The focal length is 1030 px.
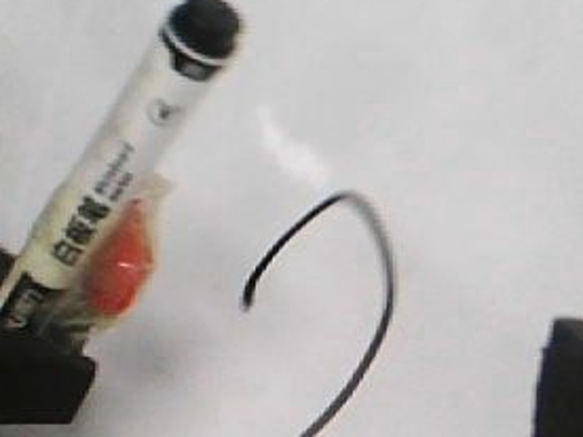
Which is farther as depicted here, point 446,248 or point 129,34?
point 129,34

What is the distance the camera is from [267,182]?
307 millimetres

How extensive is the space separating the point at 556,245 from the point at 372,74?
0.072 meters

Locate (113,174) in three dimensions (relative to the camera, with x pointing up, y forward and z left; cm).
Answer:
(0.9, 21.0, 3.6)

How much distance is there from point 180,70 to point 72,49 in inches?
7.12

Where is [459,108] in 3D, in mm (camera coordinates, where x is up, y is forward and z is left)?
(30, 280, -45)

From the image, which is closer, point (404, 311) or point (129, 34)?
point (404, 311)

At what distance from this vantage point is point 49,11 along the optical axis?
37.3cm

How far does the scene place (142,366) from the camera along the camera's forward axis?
1.040ft

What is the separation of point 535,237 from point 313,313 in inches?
2.55

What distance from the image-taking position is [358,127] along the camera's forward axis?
295 mm

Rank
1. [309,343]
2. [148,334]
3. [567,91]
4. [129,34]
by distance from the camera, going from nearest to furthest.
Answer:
1. [567,91]
2. [309,343]
3. [148,334]
4. [129,34]

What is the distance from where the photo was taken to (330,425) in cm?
28.1

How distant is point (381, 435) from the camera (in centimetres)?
27.3

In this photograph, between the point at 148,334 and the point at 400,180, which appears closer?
the point at 400,180

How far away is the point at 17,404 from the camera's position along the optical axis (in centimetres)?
23.8

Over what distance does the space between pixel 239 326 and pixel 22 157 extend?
115 millimetres

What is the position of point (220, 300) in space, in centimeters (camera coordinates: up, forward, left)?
(-2.4, 30.7, 2.1)

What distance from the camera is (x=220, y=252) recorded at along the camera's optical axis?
31.1 cm

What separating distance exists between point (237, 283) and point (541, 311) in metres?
0.089

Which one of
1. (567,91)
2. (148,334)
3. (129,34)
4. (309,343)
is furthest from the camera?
(129,34)

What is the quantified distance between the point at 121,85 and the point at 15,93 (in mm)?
50

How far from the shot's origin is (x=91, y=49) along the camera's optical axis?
1.174ft
